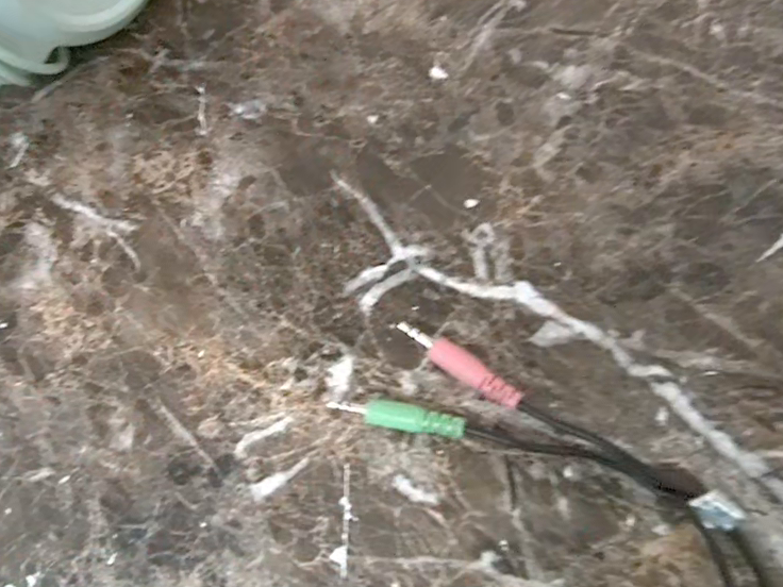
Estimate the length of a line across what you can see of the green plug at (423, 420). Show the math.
Actual span ~ 3.5 cm
Edge pixels: (364, 409), (464, 429)
Span in the image = sqrt((464 - 364)**2 + (429 - 409)**2) = 102 px
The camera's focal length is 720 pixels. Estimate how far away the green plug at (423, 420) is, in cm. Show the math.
Depth = focal length * actual span / span in the image = 720 * 3.5 / 102 = 24.7 cm
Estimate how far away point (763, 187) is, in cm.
24.0
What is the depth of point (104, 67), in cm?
34.0
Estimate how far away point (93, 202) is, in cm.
31.7
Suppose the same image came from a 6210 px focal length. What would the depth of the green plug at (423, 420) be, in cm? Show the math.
Depth = focal length * actual span / span in the image = 6210 * 3.5 / 102 = 213.1 cm
